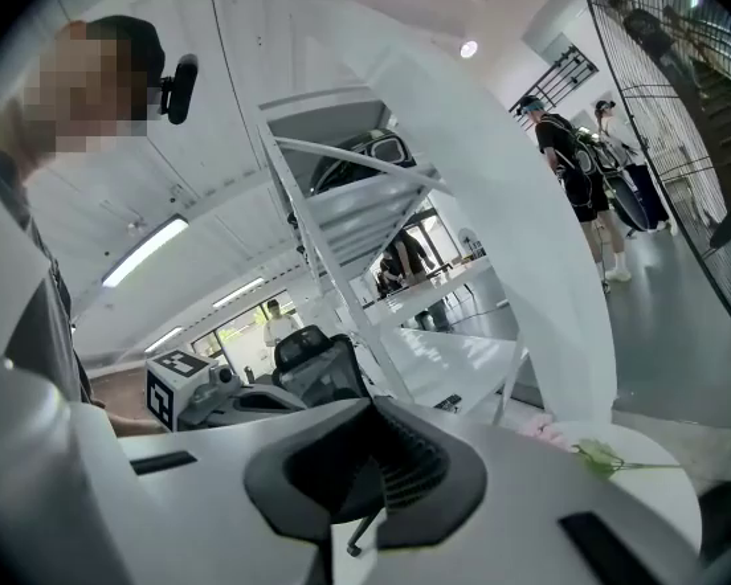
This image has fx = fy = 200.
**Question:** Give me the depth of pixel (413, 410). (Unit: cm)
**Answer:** I'd say 8 cm.

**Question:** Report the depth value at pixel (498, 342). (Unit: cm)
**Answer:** 84 cm or so.

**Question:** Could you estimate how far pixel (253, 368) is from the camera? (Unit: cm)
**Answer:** 430 cm or so.

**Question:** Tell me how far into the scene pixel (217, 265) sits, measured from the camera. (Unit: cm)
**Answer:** Roughly 302 cm from the viewpoint.

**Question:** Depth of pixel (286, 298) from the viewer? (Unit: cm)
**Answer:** Roughly 465 cm from the viewpoint.

